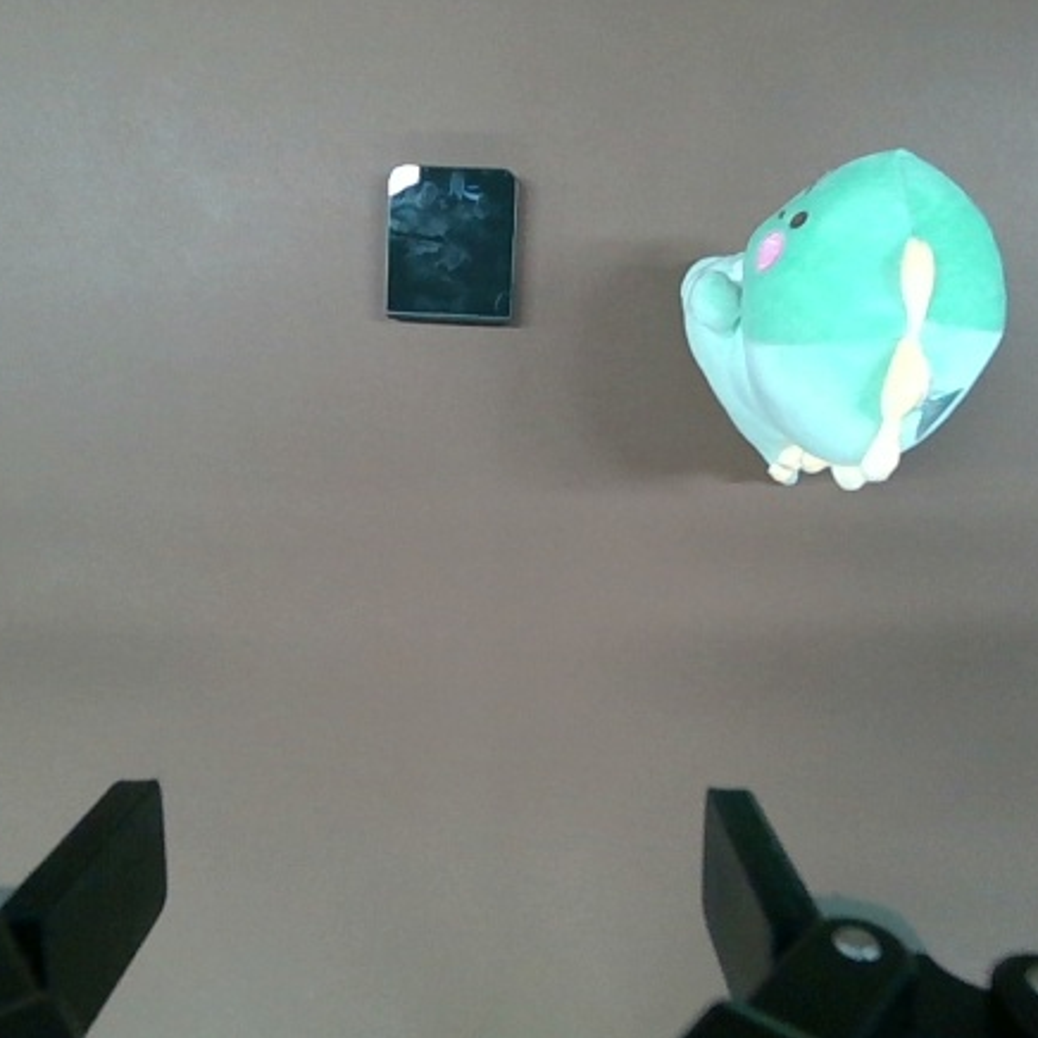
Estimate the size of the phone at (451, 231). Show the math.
True size ≈ 8.4 cm
Edge pixels: (449, 319), (453, 167)
Size in pixels = sqrt((453 - 449)^2 + (319 - 167)^2) = 152 px
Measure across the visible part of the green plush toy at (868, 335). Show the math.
True size ≈ 10.7 cm
Edge pixels: (783, 210), (934, 430)
Size in pixels = sqrt((934 - 783)^2 + (430 - 210)^2) = 267 px
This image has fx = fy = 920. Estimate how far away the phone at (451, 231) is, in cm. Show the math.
Depth = focal length * true size / size in pixels = 920 * 8.4 / 152 = 50.8 cm
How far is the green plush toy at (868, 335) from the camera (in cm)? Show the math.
Depth = focal length * true size / size in pixels = 920 * 10.7 / 267 = 36.9 cm
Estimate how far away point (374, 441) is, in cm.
54.9
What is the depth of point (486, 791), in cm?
58.1
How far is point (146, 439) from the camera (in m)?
0.556
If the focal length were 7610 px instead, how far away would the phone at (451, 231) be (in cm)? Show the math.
Depth = focal length * true size / size in pixels = 7610 * 8.4 / 152 = 420.6 cm
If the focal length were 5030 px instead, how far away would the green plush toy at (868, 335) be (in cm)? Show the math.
Depth = focal length * true size / size in pixels = 5030 * 10.7 / 267 = 201.6 cm
